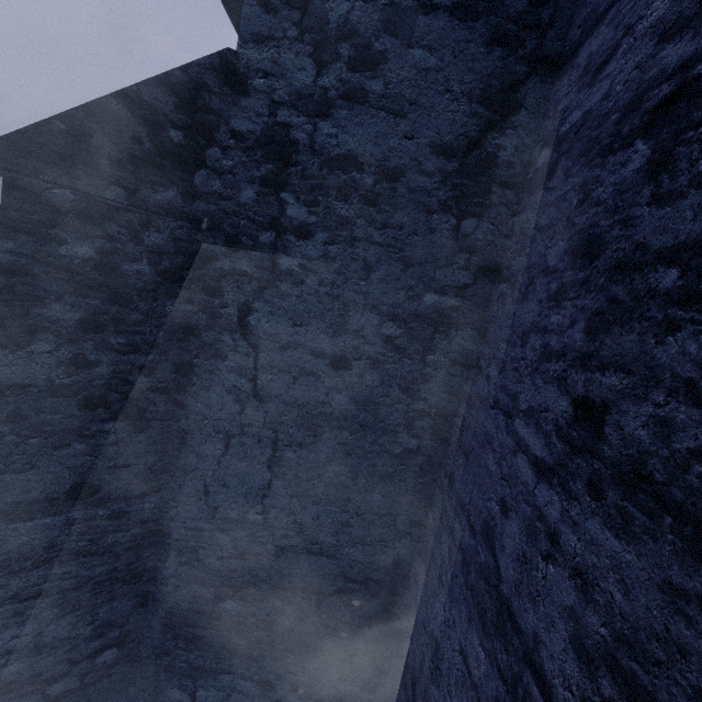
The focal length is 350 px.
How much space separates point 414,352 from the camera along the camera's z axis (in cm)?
296

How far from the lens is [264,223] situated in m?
2.85

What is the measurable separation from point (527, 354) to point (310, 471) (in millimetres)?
2062

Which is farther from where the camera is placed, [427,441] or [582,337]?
[427,441]

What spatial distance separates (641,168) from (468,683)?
2.66m

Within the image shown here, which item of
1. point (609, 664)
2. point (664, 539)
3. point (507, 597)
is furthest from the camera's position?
point (507, 597)

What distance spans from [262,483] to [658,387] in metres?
2.94

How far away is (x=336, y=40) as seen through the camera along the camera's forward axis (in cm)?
263

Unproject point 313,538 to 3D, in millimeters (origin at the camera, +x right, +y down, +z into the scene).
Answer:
(-351, 1734, 3254)

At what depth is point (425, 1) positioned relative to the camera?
8.45ft

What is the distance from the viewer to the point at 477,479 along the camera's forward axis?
2348 millimetres

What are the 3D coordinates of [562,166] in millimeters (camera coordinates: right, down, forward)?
(1326, -1161, 2205)

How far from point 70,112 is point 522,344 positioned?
3192 millimetres

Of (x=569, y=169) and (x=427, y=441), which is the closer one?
(x=569, y=169)

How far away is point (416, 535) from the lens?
320 cm

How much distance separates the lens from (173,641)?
349 centimetres

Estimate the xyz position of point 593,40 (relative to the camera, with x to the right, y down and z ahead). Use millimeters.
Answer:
(1509, -1931, 2180)

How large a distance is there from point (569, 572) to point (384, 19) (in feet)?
11.8

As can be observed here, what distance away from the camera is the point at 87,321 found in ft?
8.49

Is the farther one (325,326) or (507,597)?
(325,326)

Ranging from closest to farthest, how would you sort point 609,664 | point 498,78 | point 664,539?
point 664,539 < point 609,664 < point 498,78

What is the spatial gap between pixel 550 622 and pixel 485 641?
60 cm

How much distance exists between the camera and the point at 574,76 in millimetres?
2332
